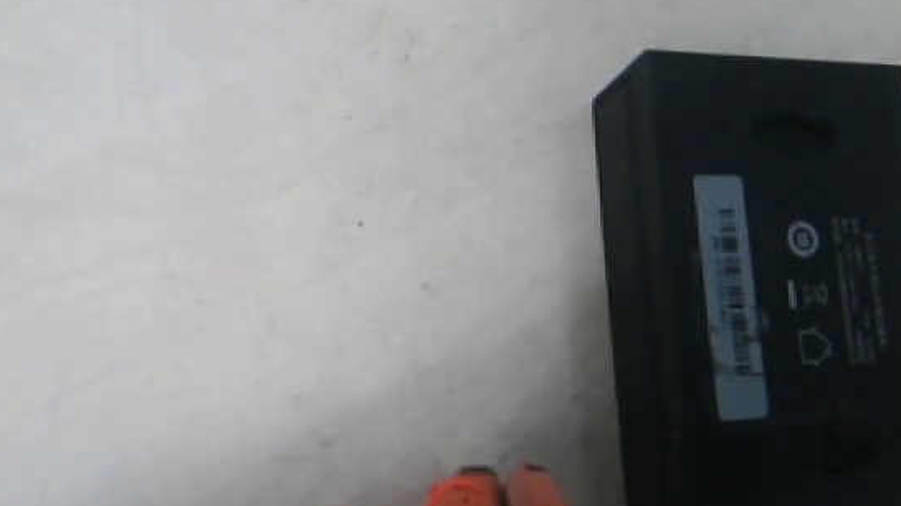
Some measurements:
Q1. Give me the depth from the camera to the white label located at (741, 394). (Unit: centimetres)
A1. approximately 12.9 centimetres

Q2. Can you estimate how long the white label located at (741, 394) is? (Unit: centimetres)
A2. approximately 3.9 centimetres

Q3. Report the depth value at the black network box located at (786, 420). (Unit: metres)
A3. approximately 0.131 metres

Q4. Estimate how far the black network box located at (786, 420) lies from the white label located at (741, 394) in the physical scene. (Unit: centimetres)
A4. approximately 0.9 centimetres

